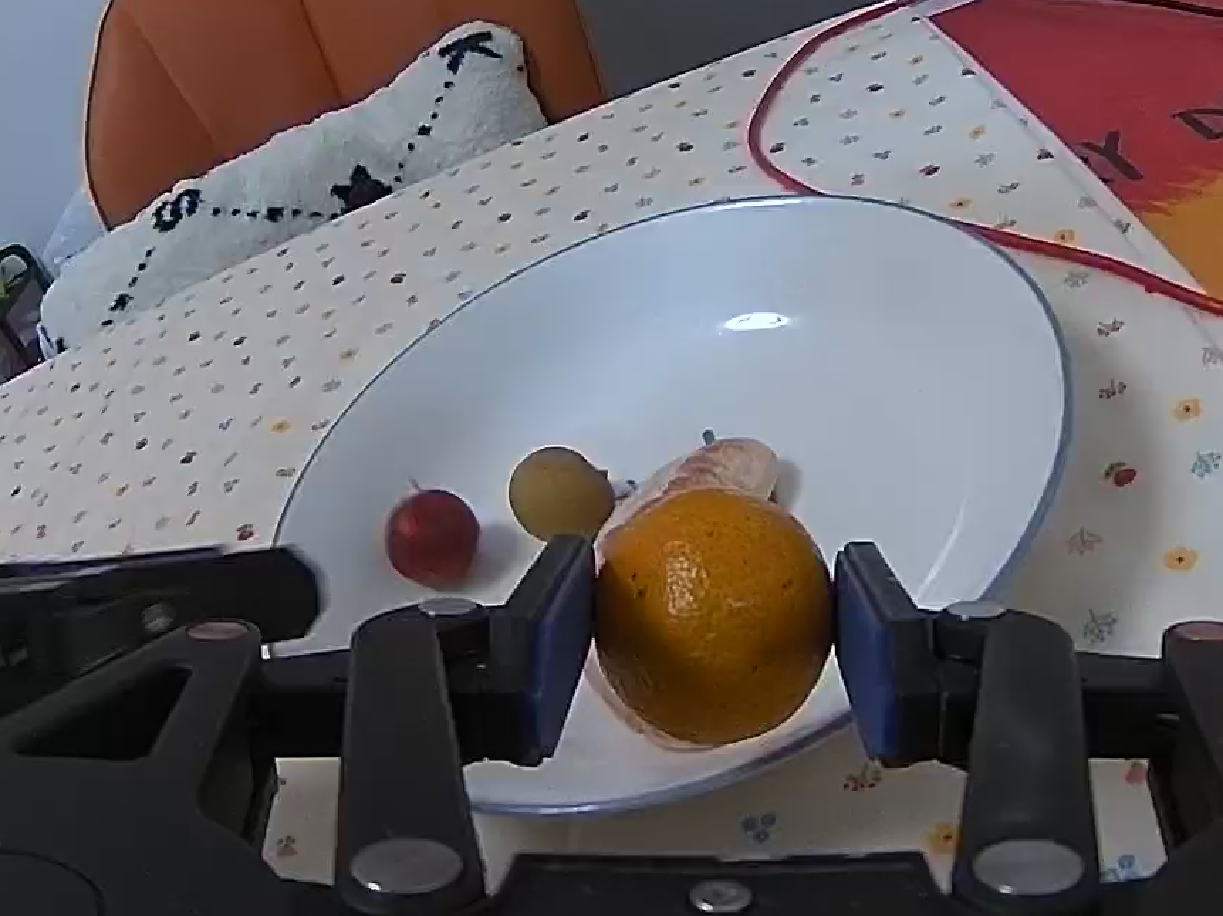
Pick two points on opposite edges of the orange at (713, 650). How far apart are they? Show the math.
Physical size ≈ 3.2 cm
Edge pixels: (713, 489), (713, 744)
Size in the image = 744 - 489 = 255 px
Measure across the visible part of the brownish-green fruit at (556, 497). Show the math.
Physical size ≈ 2.4 cm
Edge pixels: (531, 535), (584, 459)
Size in the image = sqrt((584 - 531)^2 + (535 - 459)^2) = 93 px
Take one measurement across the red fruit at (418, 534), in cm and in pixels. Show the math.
Physical size ≈ 2.4 cm
Edge pixels: (385, 528), (476, 546)
Size in the image = sqrt((476 - 385)^2 + (546 - 528)^2) = 93 px
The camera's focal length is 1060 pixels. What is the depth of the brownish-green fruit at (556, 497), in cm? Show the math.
Distance from the camera = focal length * physical size / size in the image = 1060 * 2.4 / 93 = 27.4 cm
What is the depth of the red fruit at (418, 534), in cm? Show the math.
Distance from the camera = focal length * physical size / size in the image = 1060 * 2.4 / 93 = 27.4 cm
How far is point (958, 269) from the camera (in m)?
0.272
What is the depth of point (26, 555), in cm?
36.8
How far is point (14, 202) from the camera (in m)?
1.765
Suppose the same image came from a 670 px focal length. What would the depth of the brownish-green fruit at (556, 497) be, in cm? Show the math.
Distance from the camera = focal length * physical size / size in the image = 670 * 2.4 / 93 = 17.3 cm
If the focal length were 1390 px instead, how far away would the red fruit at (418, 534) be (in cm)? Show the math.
Distance from the camera = focal length * physical size / size in the image = 1390 * 2.4 / 93 = 35.9 cm
